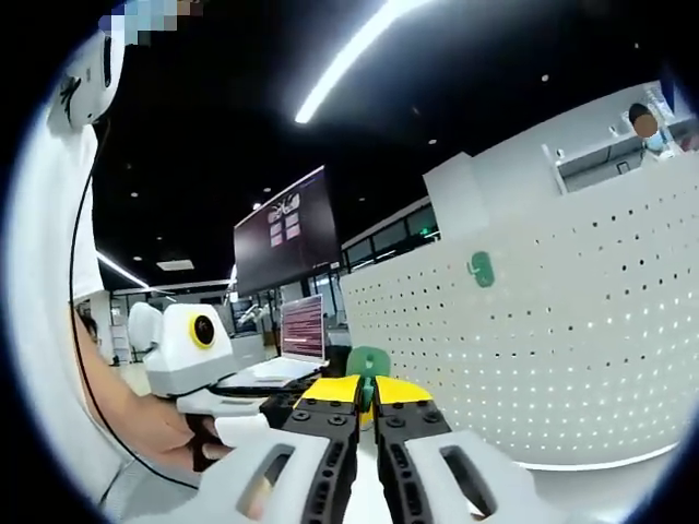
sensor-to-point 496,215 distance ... 242.2 centimetres.
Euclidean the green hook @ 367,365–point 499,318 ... 21.1 centimetres.
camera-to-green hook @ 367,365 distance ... 11.8 centimetres.
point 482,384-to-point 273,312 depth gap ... 366.4 centimetres.
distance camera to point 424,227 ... 376.8 centimetres.
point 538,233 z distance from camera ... 20.0 centimetres.
